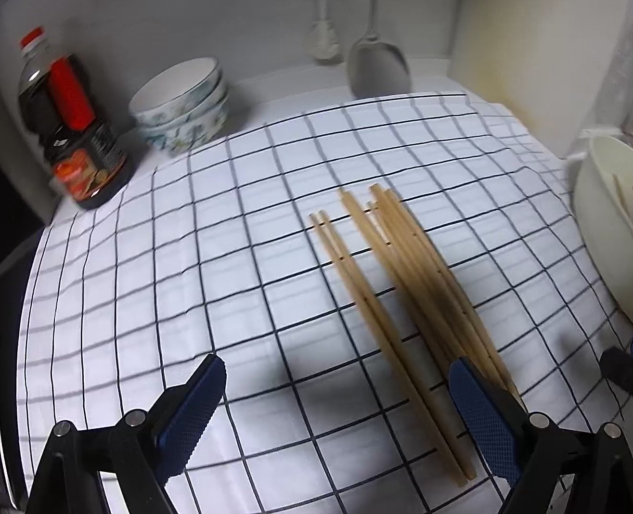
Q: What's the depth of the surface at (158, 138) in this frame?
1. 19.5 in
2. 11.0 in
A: 2
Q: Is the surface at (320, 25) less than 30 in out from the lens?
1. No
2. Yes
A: 2
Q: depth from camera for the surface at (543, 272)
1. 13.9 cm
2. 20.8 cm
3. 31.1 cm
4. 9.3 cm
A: 2
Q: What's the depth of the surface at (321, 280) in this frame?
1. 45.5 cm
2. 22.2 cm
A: 2
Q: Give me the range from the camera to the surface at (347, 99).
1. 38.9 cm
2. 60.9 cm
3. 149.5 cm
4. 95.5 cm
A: 1
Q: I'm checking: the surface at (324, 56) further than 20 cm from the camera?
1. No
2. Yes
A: 2
